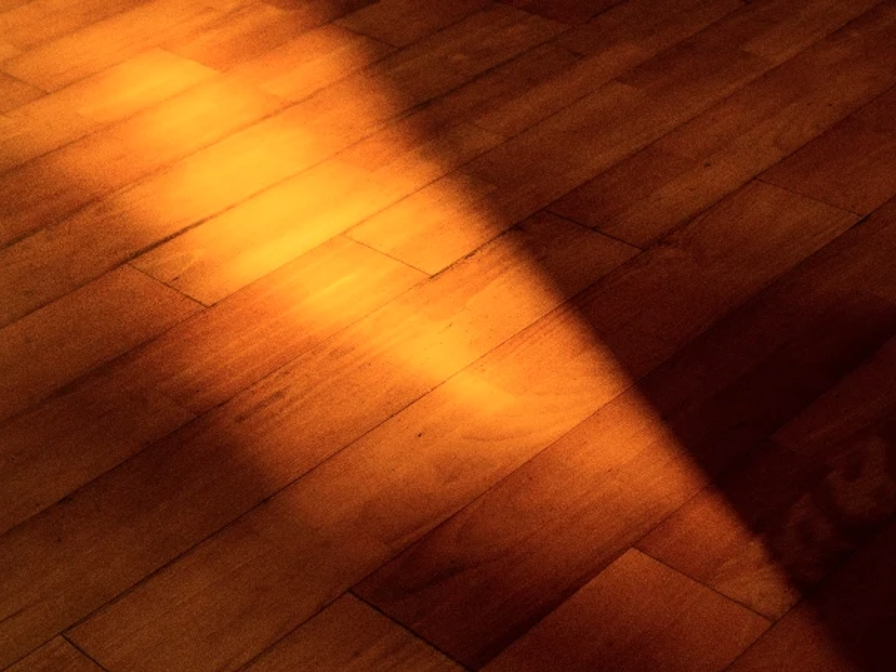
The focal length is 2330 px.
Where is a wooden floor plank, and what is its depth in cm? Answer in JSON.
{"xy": [451, 442], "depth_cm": 172.1}
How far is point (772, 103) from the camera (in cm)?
215.1
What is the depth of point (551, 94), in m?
2.21
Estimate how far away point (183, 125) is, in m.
2.21
